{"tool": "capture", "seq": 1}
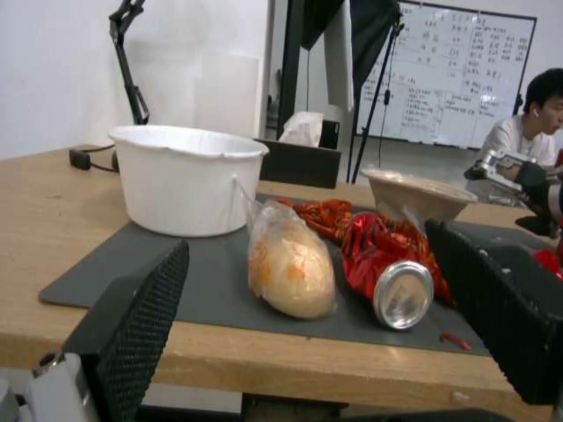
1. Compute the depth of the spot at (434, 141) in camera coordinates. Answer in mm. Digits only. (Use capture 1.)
2574
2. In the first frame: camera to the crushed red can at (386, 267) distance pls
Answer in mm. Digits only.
244
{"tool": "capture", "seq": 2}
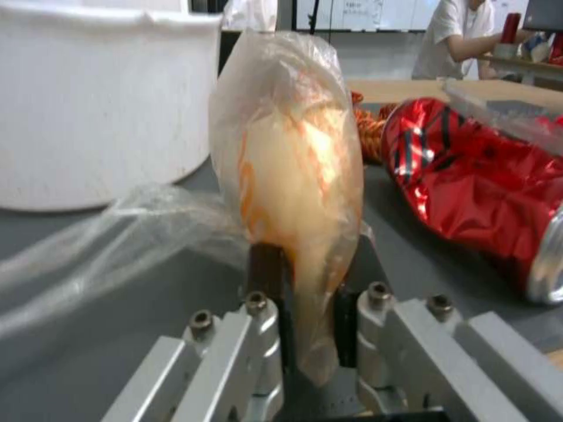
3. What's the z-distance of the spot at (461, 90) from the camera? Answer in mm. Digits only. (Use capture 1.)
2468
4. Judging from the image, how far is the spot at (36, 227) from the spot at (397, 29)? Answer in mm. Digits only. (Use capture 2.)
2874
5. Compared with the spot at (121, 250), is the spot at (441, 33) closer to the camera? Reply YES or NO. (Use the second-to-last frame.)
NO
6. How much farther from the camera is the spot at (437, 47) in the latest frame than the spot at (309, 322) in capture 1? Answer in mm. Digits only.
1407
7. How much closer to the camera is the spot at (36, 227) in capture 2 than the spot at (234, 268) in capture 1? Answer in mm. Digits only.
153
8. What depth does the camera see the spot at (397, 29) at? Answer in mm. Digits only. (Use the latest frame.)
2486
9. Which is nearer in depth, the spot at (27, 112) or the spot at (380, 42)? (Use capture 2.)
spot at (27, 112)
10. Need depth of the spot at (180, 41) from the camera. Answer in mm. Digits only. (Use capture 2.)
169
